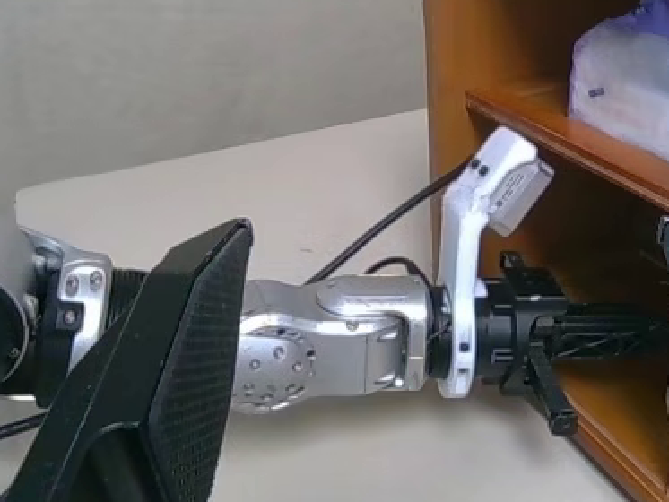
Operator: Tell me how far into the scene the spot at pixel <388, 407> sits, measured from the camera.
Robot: 0.383 m.
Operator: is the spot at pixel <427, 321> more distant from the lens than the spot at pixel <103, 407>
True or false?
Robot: True.
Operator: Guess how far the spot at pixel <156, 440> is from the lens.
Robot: 0.073 m.
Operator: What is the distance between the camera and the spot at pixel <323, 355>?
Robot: 0.322 m.
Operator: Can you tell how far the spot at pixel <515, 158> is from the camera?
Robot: 0.309 m.
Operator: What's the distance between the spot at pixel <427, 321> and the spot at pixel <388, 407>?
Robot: 0.079 m.
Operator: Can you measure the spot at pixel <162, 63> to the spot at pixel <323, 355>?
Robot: 0.621 m.
